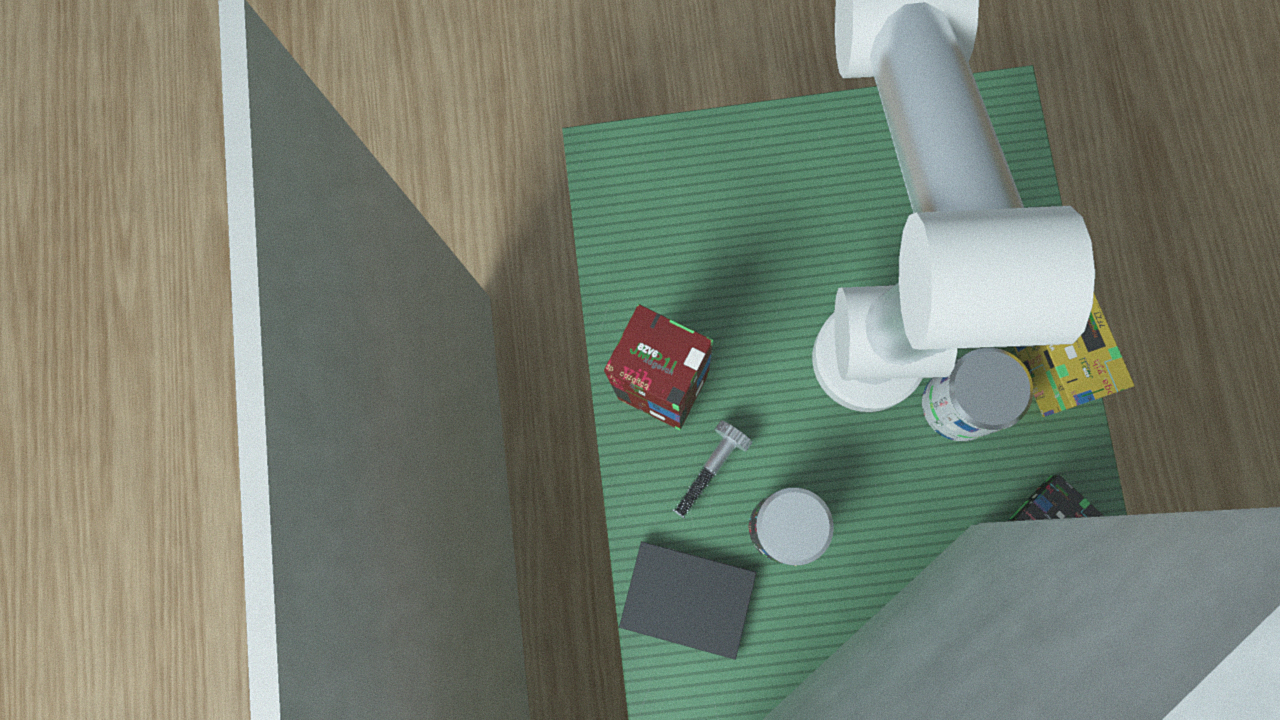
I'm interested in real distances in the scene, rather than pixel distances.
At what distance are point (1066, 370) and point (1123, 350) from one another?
86.5 centimetres

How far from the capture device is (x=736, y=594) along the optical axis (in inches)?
36.89

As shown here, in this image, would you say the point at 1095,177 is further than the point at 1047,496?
Yes

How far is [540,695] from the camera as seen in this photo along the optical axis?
5.260 ft

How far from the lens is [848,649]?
0.907m

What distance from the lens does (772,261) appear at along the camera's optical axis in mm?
1014

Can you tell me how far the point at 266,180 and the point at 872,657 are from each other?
24.43 inches

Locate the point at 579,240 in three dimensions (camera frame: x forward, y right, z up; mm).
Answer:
(1028, -63, 125)

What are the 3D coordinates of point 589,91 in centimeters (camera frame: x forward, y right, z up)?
(178.8, -9.2, 48.8)

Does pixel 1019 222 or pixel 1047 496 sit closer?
pixel 1019 222

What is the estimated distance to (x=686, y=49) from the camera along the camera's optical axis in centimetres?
179.3

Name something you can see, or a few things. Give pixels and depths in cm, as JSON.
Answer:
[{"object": "can", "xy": [978, 395], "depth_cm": 87.0}, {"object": "box", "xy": [659, 366], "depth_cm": 82.0}]

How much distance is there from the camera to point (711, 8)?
71.07 inches

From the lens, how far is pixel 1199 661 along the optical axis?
1.302 feet

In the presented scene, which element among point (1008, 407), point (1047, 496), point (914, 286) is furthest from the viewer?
point (1047, 496)

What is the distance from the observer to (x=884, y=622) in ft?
2.914

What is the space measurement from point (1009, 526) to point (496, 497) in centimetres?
90.1

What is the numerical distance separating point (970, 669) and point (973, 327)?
212mm
